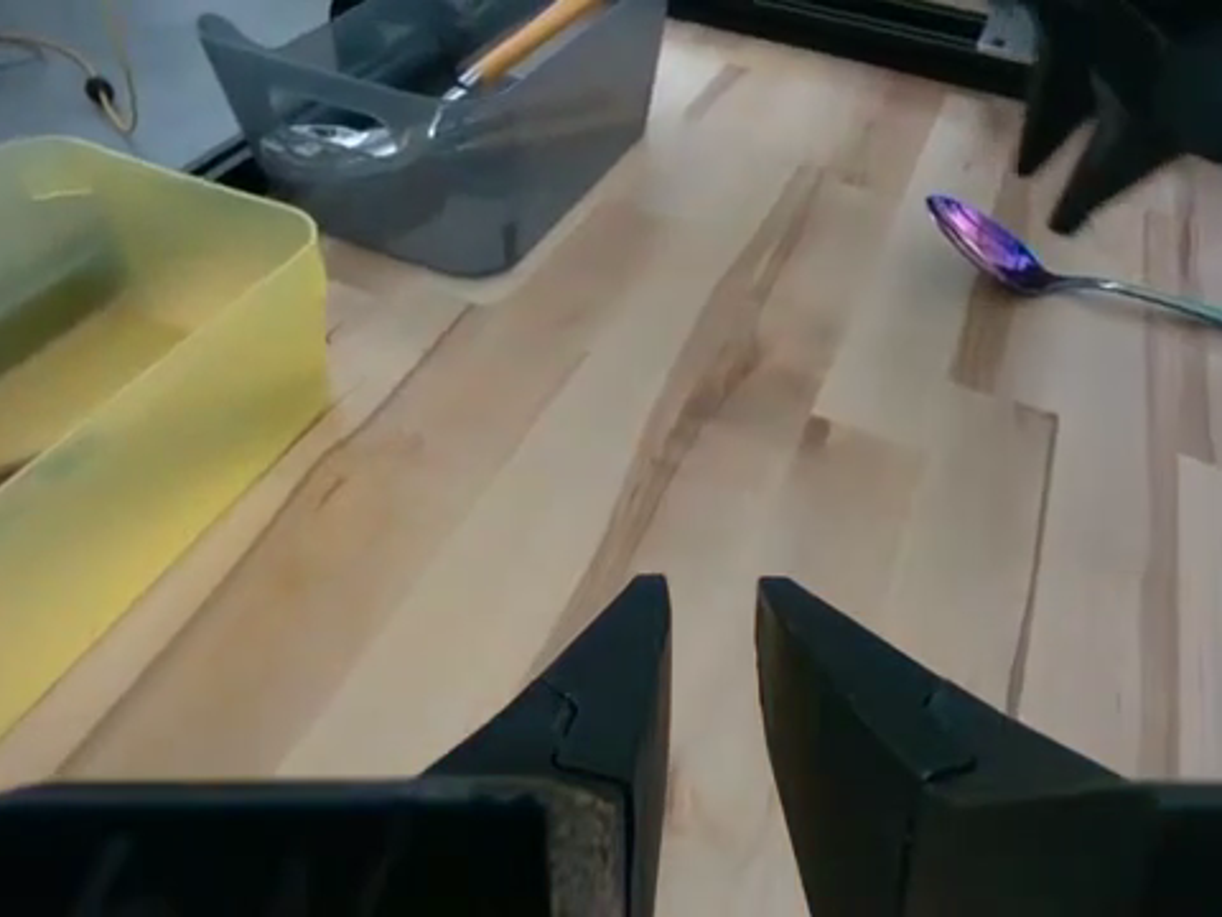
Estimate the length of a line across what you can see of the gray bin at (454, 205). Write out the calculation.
Real span ≈ 18.4 cm
Opposite edges: (248, 137), (637, 137)
Span in pixels = 637 - 248 = 389 px
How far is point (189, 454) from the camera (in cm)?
23.5
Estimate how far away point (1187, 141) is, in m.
0.241
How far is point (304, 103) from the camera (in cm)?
31.3
